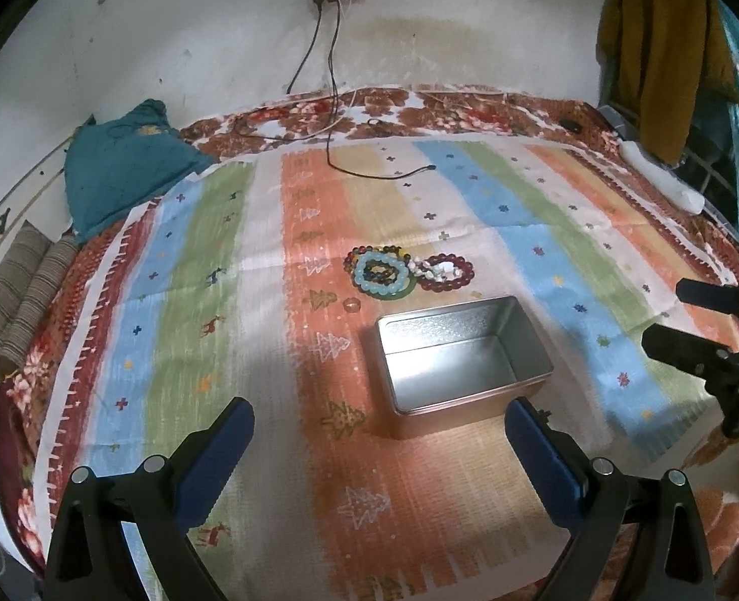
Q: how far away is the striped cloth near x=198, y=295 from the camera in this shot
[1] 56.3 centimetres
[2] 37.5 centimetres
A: 2
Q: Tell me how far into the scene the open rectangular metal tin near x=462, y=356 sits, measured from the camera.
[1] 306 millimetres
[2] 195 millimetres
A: 1
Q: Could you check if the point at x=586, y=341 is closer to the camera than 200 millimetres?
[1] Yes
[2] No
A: 2
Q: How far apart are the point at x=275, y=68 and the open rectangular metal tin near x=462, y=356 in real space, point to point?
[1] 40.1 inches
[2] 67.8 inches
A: 1
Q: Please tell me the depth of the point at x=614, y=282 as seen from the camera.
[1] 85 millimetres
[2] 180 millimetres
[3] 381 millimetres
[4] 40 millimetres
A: 3
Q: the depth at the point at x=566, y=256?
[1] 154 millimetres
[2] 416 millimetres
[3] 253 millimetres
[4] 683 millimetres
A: 2
